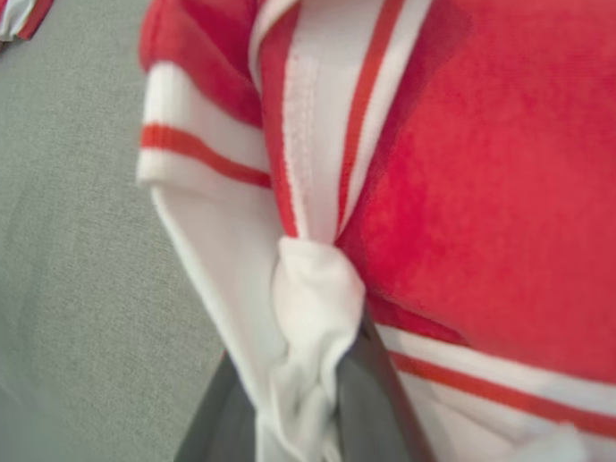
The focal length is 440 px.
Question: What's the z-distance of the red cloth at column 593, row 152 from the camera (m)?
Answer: Around 0.097 m

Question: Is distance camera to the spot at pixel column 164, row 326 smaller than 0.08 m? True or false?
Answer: False

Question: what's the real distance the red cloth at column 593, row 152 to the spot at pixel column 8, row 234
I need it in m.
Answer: Around 0.322 m

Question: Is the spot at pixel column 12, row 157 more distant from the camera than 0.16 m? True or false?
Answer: True

